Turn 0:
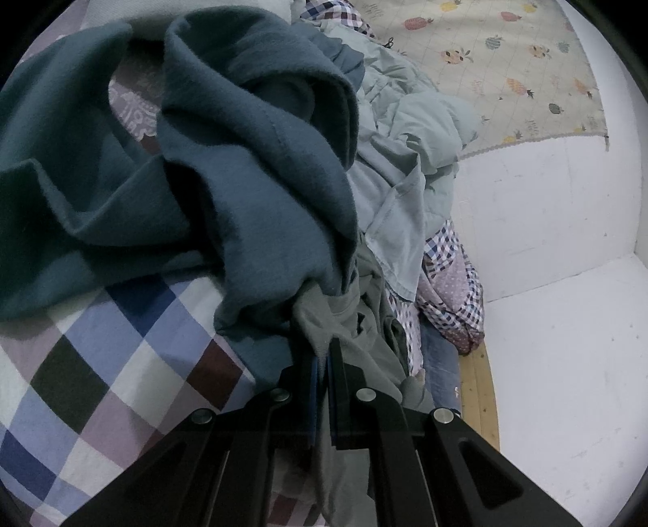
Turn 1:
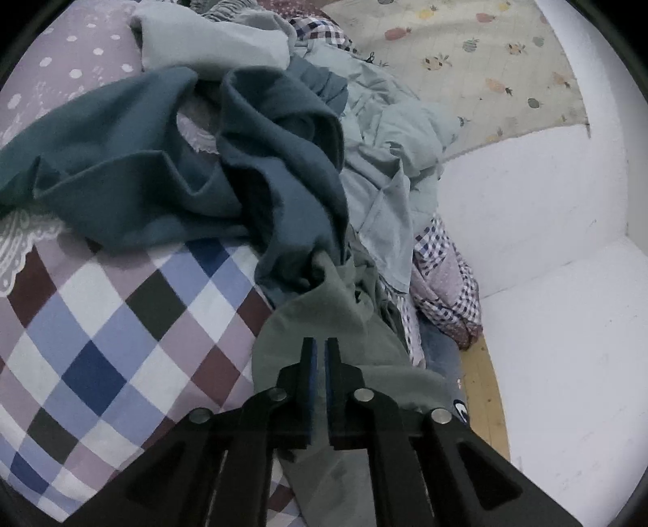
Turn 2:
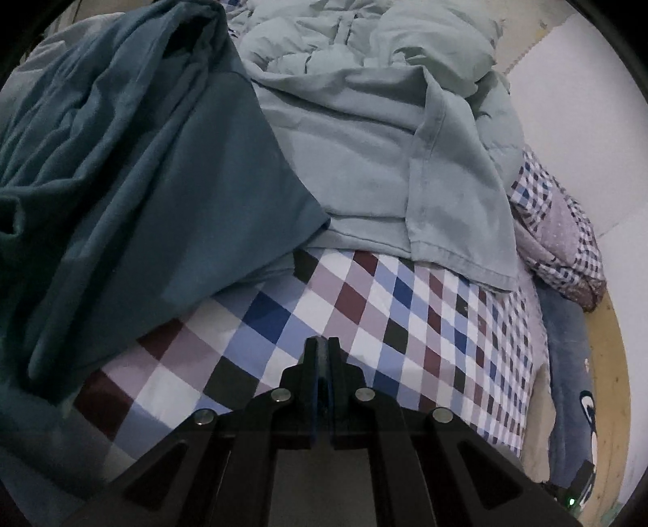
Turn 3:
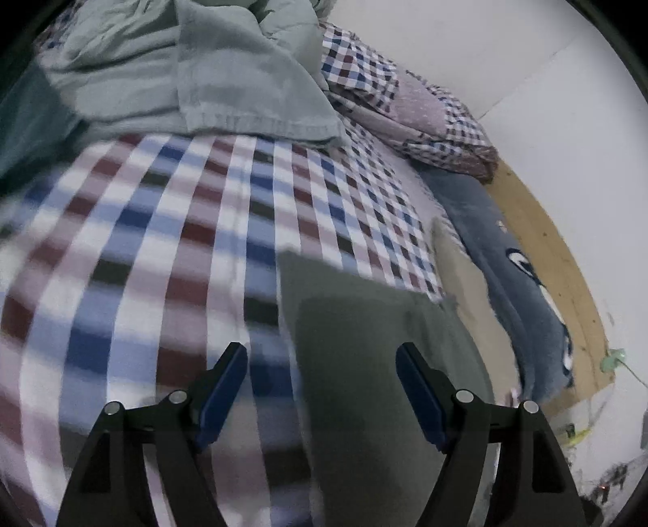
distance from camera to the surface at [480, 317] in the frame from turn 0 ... 109 cm
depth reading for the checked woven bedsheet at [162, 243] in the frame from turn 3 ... 14 cm
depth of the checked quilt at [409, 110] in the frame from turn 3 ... 61 cm
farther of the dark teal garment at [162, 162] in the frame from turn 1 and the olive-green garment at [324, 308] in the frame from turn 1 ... The olive-green garment
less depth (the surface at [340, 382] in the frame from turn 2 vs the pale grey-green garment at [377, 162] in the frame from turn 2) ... The surface at [340, 382] in the frame from turn 2
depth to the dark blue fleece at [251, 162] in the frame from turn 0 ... 7 cm
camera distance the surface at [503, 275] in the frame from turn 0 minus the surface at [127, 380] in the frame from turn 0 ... 130 cm
